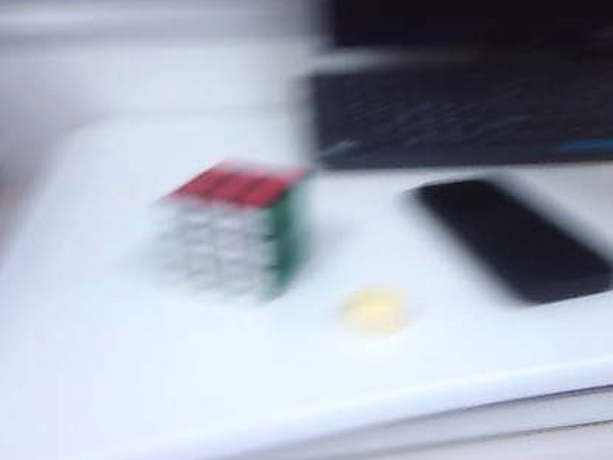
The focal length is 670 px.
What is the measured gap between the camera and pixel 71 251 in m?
0.453

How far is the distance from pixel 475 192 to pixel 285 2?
0.313 meters

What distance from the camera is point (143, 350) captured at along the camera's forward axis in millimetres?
354

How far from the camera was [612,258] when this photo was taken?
1.266ft

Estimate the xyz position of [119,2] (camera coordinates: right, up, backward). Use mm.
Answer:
(-175, 215, -669)

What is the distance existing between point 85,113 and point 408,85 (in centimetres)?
32.5

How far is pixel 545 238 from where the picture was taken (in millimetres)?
414

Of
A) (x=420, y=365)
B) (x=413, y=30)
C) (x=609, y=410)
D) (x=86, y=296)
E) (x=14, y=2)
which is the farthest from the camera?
(x=14, y=2)

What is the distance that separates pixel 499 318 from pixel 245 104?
0.430 m

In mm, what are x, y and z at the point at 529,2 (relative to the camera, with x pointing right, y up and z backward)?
(199, 204, -591)

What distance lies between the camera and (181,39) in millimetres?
682

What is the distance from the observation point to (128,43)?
0.680 m

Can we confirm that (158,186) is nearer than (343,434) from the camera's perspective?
No

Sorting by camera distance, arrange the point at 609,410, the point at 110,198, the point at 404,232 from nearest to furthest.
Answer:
the point at 609,410
the point at 404,232
the point at 110,198

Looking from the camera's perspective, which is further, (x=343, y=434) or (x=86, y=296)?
(x=86, y=296)

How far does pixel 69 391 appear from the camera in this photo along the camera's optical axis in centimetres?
33.0

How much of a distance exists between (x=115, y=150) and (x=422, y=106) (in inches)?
10.77

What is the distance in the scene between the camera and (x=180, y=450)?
301mm

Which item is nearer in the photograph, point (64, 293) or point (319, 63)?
point (64, 293)

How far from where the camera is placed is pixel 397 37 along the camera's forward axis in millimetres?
605

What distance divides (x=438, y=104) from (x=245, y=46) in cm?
21.4

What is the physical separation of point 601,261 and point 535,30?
300 millimetres

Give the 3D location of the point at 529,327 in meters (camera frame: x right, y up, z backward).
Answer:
(0.120, -0.052, -0.352)
